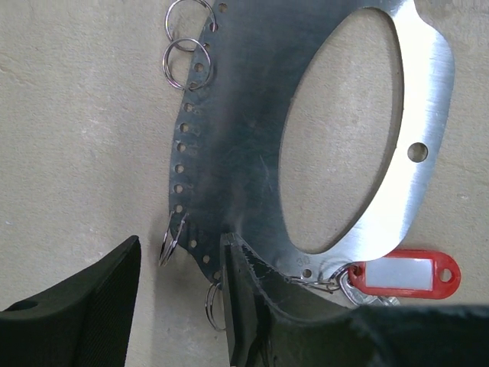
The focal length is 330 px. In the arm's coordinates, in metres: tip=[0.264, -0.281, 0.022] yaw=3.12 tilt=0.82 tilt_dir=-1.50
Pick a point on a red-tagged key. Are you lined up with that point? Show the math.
Red-tagged key: pixel (414, 273)
Spot straight below the gripper: (188, 234)
Offset right in the picture ≈ 0.106 m
Offset up in the picture ≈ -0.016 m
Picture right, in the arm's axes = (cos(yaw), sin(yaw)) = (cos(3.12), sin(3.12)) = (-1.000, 0.022)
Picture up, in the arm's axes = (-sin(yaw), cos(yaw)) = (-0.022, -1.000)
Move = offset right * picture right + offset up * picture up = 0.106 * (-1.000, 0.022) + (-0.016) * (-0.022, -1.000) = (-0.106, 0.018) m
Target = tip + move = (0.264, -0.281) + (-0.106, 0.018) = (0.158, -0.263) m
Distance to move = sqrt((-0.106)^2 + 0.018^2) = 0.108 m
Lined up (within 0.02 m)? 0.108 >= 0.02, so no
